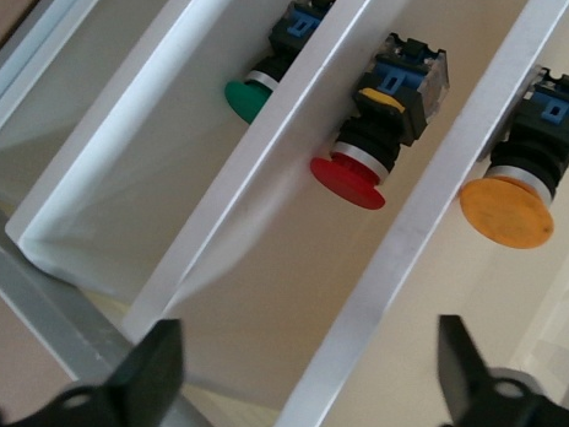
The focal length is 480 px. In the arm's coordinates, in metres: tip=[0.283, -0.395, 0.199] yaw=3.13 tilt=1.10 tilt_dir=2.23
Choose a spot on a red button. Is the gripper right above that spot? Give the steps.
Red button: pixel (348, 183)
Where the gripper would land: (220, 255)
Offset right in the image ≈ 0.060 m
Offset up in the image ≈ -0.004 m
Image right, in the arm's axes = (cos(yaw), sin(yaw)) = (cos(3.13), sin(3.13)) = (-1.000, 0.012)
Image up, in the arm's axes = (-sin(yaw), cos(yaw)) = (-0.012, -1.000)
Move = offset right × image right + offset up × image up = 0.060 × (-1.000, 0.012) + (-0.004) × (-0.012, -1.000) = (-0.060, 0.005) m
Goal = tip + move = (0.283, -0.395) + (-0.060, 0.005) = (0.223, -0.390) m
Length of the move = √((-0.060)² + 0.005²) = 0.060 m
Lined up (within 0.02 m)? 0.060 ≥ 0.02, so no
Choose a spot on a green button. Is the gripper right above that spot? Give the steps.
Green button: pixel (244, 96)
Where the gripper would land: (220, 255)
Offset right in the image ≈ 0.069 m
Offset up in the image ≈ -0.001 m
Image right, in the arm's axes = (cos(yaw), sin(yaw)) = (cos(3.13), sin(3.13)) = (-1.000, 0.012)
Image up, in the arm's axes = (-sin(yaw), cos(yaw)) = (-0.012, -1.000)
Move = offset right × image right + offset up × image up = 0.069 × (-1.000, 0.012) + (-0.001) × (-0.012, -1.000) = (-0.069, 0.002) m
Goal = tip + move = (0.283, -0.395) + (-0.069, 0.002) = (0.214, -0.393) m
Length of the move = √((-0.069)² + 0.002²) = 0.069 m
Lined up (within 0.02 m)? 0.069 ≥ 0.02, so no
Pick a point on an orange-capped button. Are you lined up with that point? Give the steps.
Orange-capped button: pixel (508, 207)
Where the gripper would land: (220, 255)
Offset right in the image ≈ 0.083 m
Offset up in the image ≈ 0.007 m
Image right, in the arm's axes = (cos(yaw), sin(yaw)) = (cos(3.13), sin(3.13)) = (-1.000, 0.012)
Image up, in the arm's axes = (-sin(yaw), cos(yaw)) = (-0.012, -1.000)
Move = offset right × image right + offset up × image up = 0.083 × (-1.000, 0.012) + 0.007 × (-0.012, -1.000) = (-0.083, -0.006) m
Goal = tip + move = (0.283, -0.395) + (-0.083, -0.006) = (0.200, -0.401) m
Length of the move = √((-0.083)² + (-0.006)²) = 0.083 m
Lined up (within 0.02 m)? 0.083 ≥ 0.02, so no
